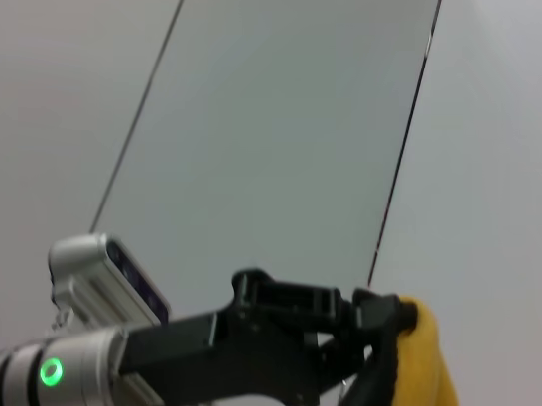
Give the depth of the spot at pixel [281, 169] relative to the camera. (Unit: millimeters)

887

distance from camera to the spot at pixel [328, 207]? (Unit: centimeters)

90

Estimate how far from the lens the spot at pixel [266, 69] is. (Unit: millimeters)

910

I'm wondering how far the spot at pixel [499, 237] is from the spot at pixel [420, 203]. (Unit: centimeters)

16

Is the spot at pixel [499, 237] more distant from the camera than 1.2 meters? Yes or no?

no

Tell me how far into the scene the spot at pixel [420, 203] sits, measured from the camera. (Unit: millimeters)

876

